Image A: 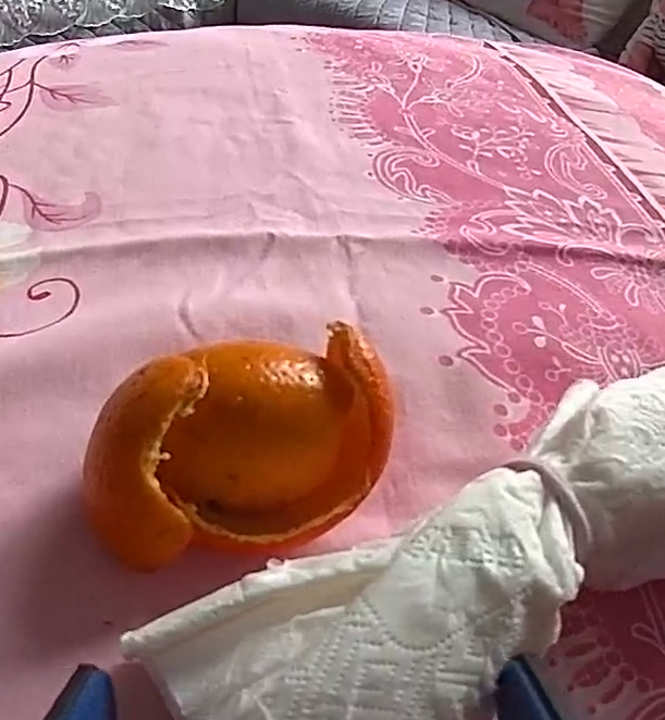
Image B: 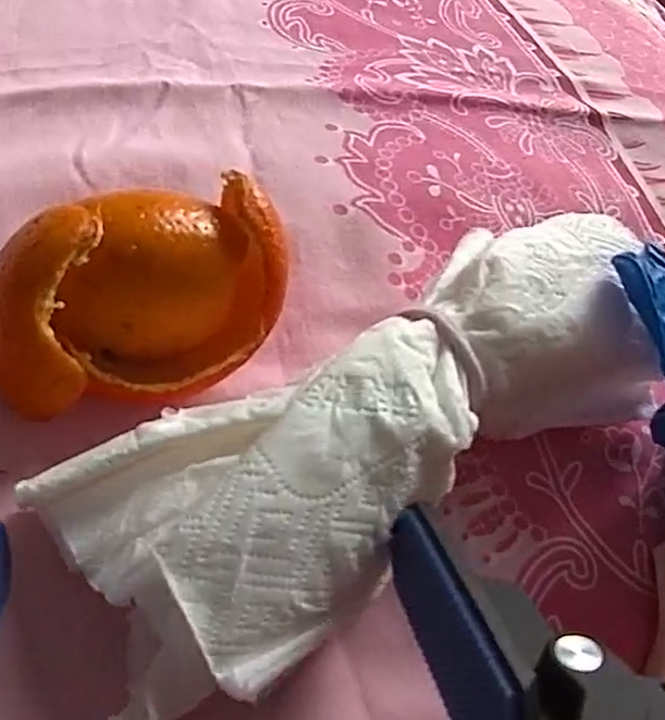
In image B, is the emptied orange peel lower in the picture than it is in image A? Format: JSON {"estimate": "no"}
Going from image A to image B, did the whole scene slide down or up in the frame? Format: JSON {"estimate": "up"}
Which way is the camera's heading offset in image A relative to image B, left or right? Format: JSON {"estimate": "left"}
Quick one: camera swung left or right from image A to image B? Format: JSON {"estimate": "right"}
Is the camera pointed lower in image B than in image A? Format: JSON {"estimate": "yes"}
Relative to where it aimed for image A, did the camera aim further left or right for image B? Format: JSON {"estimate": "right"}
